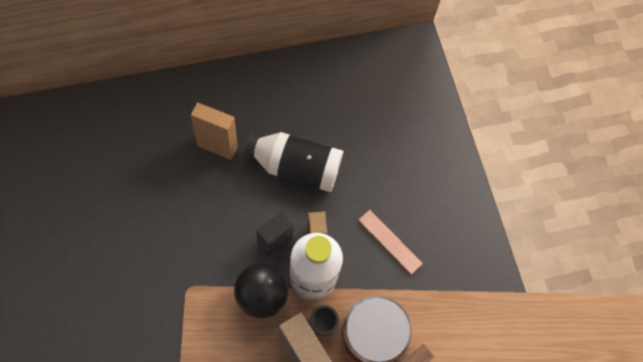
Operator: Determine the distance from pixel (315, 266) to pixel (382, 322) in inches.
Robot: 5.0 inches.
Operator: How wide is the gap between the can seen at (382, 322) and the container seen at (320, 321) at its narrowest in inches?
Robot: 0.2 inches.
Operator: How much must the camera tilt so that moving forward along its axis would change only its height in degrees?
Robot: 22°.
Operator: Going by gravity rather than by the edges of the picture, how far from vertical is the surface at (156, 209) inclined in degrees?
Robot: 90°.
